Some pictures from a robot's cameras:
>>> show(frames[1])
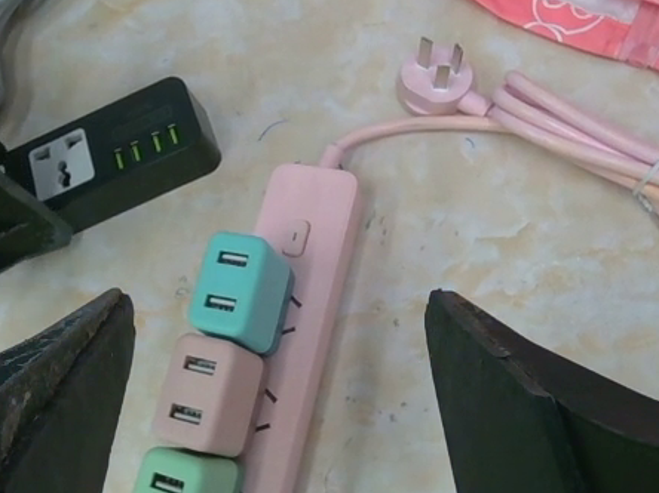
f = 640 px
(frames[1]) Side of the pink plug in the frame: right.
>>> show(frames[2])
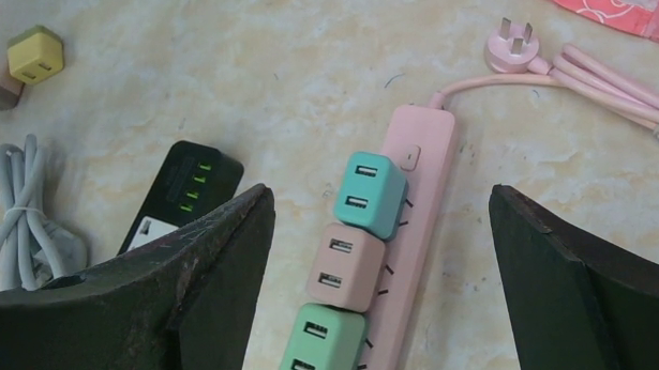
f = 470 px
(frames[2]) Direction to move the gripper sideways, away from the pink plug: left.
